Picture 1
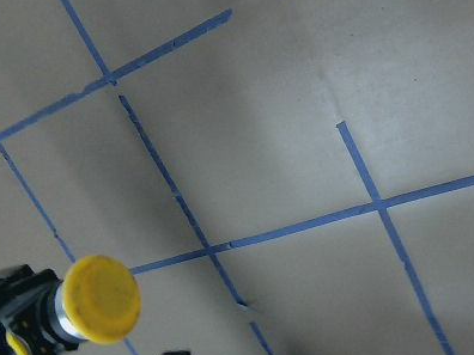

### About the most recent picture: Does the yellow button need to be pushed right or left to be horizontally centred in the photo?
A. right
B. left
A

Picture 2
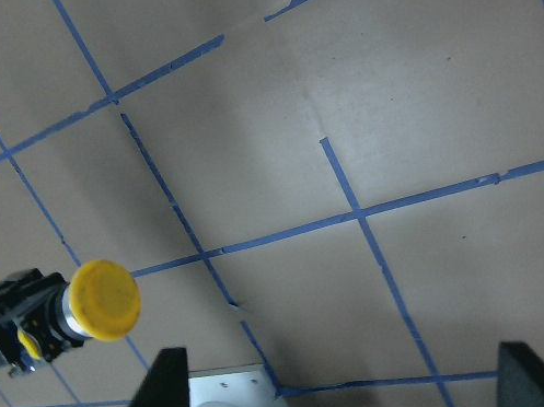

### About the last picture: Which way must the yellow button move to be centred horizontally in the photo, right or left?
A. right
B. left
A

